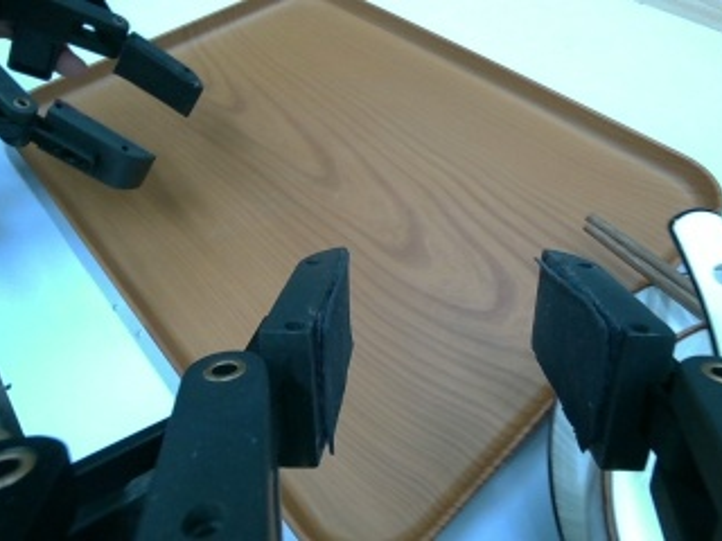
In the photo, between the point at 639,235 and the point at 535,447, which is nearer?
the point at 535,447

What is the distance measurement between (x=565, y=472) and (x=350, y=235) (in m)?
0.153

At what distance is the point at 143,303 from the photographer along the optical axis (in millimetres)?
248

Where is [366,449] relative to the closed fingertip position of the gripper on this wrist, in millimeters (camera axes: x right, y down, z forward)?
(-16, 64, 82)

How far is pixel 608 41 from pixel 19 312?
16.12 inches

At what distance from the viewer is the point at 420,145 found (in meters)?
0.296

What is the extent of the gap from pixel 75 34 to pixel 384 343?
0.207 meters

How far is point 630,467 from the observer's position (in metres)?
0.077

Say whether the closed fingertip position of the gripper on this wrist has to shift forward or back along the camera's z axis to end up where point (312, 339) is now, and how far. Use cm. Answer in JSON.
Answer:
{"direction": "back", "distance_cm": 3.7}

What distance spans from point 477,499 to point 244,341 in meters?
0.120

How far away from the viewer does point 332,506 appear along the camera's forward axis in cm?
18.2

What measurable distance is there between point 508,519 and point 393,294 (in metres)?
0.107

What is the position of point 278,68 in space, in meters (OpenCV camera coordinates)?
(-0.059, -0.146, 0.359)

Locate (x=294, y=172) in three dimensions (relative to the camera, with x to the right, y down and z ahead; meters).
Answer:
(-0.038, -0.058, 0.293)

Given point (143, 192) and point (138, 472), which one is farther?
point (143, 192)

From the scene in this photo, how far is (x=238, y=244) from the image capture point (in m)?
0.264

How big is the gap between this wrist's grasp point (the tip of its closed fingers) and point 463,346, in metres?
0.110

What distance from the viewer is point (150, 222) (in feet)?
0.922

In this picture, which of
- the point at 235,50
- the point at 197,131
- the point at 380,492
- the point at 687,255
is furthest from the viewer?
the point at 235,50

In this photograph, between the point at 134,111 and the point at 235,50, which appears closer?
the point at 134,111

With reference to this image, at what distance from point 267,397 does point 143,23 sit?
44.5cm

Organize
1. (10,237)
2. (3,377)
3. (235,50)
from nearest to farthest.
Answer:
(3,377) → (10,237) → (235,50)

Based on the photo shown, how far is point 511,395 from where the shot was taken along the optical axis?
199 millimetres

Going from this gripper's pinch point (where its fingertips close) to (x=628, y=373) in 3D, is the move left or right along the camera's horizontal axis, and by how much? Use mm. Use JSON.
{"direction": "right", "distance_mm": 23}

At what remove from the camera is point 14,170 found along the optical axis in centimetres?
32.0

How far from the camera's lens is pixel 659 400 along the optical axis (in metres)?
0.071

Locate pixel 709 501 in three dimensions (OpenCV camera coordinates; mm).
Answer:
(46, 31, 61)
